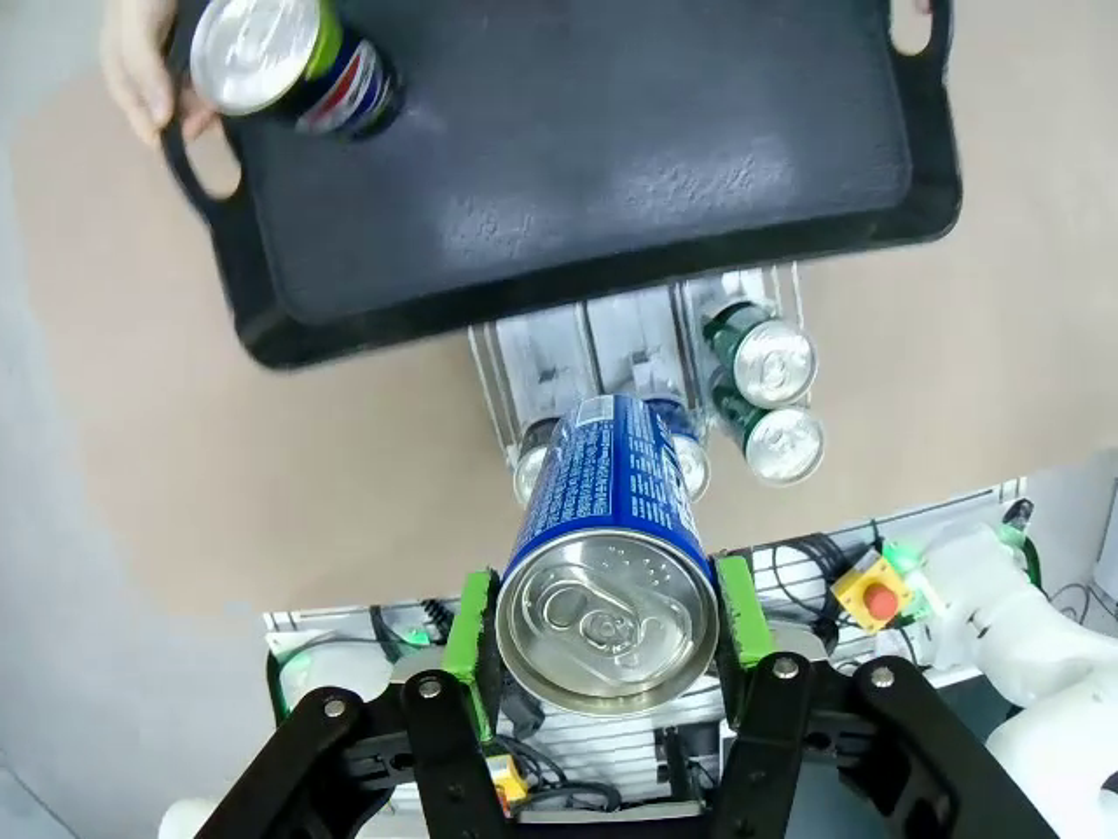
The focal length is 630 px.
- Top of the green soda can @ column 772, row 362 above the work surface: 15 centimeters
